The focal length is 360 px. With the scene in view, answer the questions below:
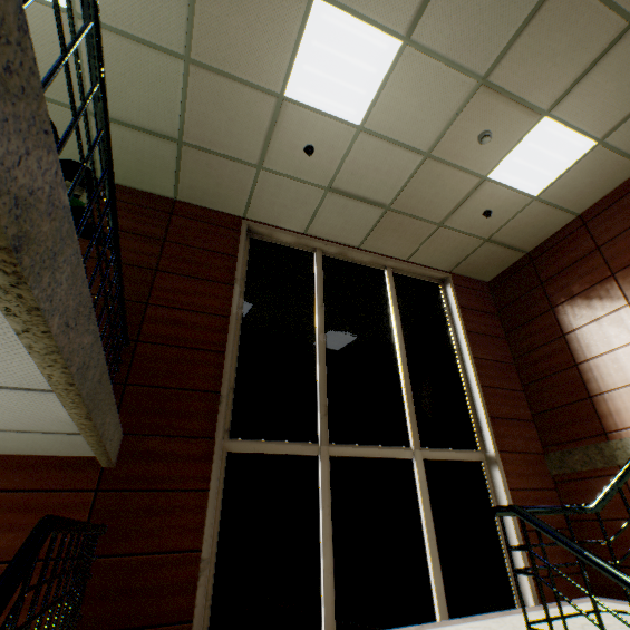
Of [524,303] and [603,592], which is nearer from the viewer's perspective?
[603,592]

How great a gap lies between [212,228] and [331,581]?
4.63 metres

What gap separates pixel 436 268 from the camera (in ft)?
22.2

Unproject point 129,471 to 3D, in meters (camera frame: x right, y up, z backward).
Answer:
(-1.76, -1.48, -3.52)

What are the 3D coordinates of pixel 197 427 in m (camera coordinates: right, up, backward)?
(-1.25, -1.20, -3.92)

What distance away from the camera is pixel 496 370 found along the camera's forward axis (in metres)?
6.04

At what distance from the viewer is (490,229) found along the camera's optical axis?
19.1 ft

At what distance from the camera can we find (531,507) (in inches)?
99.7

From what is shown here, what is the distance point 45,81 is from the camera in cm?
120

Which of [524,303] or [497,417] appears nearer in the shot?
[497,417]

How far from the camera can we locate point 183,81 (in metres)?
3.85

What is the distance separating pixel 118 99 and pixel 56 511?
4.17m

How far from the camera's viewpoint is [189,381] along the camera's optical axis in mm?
4106

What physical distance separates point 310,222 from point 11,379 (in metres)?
4.55

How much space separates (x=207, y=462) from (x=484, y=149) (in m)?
5.04

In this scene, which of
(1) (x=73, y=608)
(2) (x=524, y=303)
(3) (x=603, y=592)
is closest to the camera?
(1) (x=73, y=608)

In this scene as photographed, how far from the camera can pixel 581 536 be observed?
488 centimetres

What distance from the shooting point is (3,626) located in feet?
3.92

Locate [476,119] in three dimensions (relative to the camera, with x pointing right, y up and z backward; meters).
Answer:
(1.97, 2.38, -4.20)

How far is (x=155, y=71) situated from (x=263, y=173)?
5.26 feet

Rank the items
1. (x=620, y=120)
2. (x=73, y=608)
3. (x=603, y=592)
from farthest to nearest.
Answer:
(x=603, y=592), (x=620, y=120), (x=73, y=608)

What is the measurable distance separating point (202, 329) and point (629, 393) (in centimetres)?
560

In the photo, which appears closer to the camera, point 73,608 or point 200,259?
point 73,608
